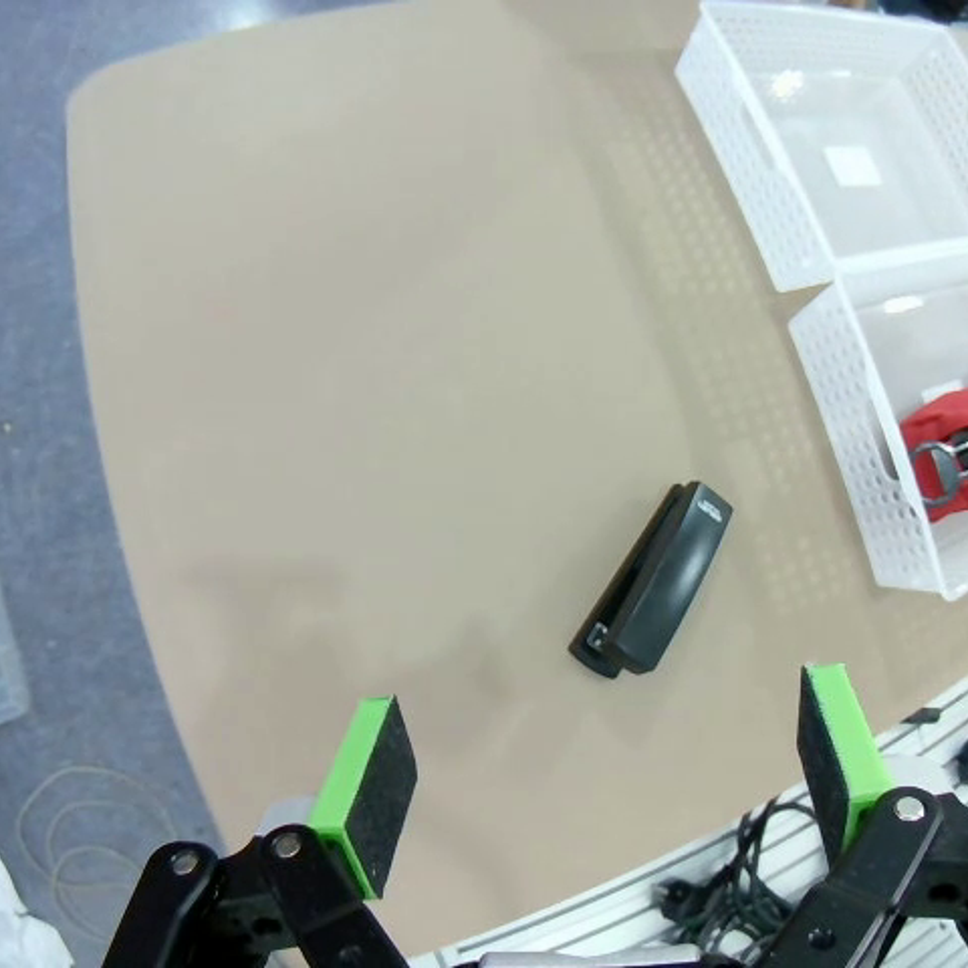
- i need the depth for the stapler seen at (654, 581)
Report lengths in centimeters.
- approx. 37.7cm
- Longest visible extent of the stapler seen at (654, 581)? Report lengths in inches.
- approx. 4.7in
